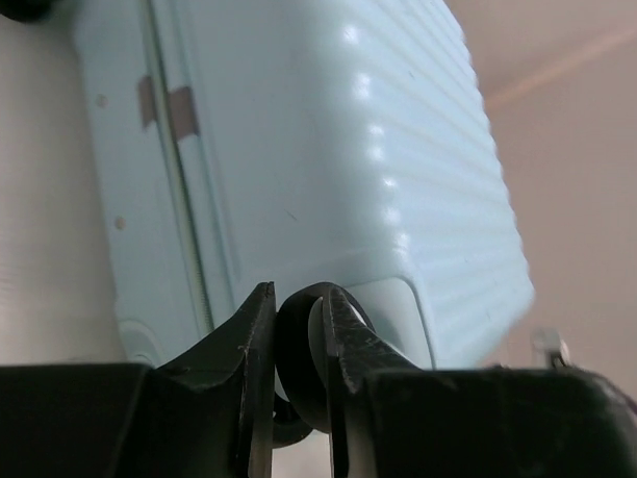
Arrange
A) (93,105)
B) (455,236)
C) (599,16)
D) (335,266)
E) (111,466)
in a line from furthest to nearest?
(599,16) > (93,105) > (455,236) > (335,266) > (111,466)

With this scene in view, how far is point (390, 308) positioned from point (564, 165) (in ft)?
2.548

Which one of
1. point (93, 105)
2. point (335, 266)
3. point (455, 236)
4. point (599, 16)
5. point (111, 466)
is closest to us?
point (111, 466)

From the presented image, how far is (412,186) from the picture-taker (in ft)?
0.670

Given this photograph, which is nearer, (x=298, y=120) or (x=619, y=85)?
(x=298, y=120)

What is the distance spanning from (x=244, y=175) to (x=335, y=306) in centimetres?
9.7

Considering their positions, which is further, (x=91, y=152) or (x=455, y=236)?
(x=91, y=152)

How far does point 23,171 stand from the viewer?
0.288 metres

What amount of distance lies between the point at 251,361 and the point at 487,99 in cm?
92.7

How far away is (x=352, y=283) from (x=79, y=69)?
1.035 ft

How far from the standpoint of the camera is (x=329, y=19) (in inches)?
7.16

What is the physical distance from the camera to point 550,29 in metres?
0.712

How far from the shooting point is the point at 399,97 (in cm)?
21.7

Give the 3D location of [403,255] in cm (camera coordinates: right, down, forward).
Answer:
(3.6, 0.7, 17.3)

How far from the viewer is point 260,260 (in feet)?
0.603

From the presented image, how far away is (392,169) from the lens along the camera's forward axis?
0.189 meters

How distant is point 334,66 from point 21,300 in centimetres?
25.1

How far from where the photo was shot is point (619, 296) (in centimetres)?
70.6

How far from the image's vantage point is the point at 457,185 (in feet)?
0.892

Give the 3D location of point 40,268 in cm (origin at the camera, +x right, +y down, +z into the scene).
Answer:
(-19.4, 2.0, 28.1)

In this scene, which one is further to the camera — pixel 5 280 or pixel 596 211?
pixel 596 211

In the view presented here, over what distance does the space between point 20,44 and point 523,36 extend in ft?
2.446

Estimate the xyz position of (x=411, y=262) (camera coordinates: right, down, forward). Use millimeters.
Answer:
(41, 11, 178)
